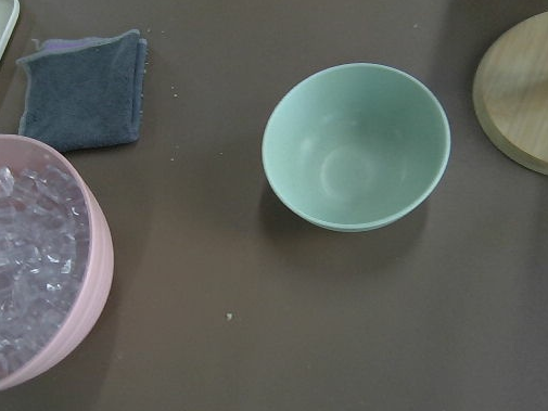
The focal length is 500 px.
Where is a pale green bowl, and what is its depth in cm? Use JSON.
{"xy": [357, 140], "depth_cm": 41.2}
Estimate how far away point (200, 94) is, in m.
0.475
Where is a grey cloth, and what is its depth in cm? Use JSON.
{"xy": [85, 92], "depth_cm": 49.4}
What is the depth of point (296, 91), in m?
0.387
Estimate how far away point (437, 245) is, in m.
0.387
